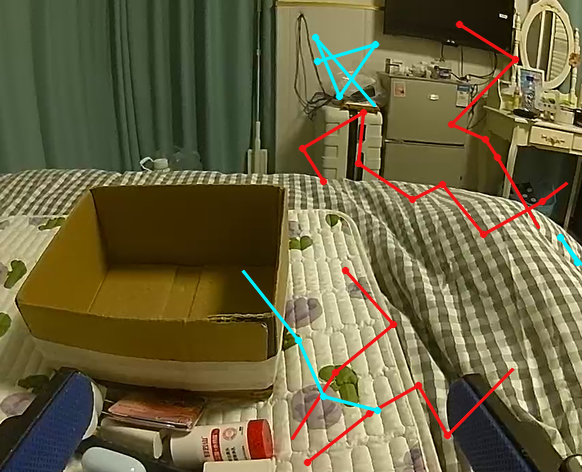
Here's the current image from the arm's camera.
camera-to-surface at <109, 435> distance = 11.3 inches
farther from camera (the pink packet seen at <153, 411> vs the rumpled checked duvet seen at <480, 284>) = The rumpled checked duvet
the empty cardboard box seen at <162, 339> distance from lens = 11.6 inches
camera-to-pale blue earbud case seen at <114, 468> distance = 9.2 inches
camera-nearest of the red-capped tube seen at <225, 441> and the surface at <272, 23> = The red-capped tube seen at <225, 441>
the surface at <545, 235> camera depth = 17.3 inches
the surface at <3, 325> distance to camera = 15.0 inches
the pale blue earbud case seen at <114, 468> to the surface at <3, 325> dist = 10.0 inches
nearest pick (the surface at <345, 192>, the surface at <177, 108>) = The surface at <345, 192>
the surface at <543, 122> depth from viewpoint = 67.4 inches
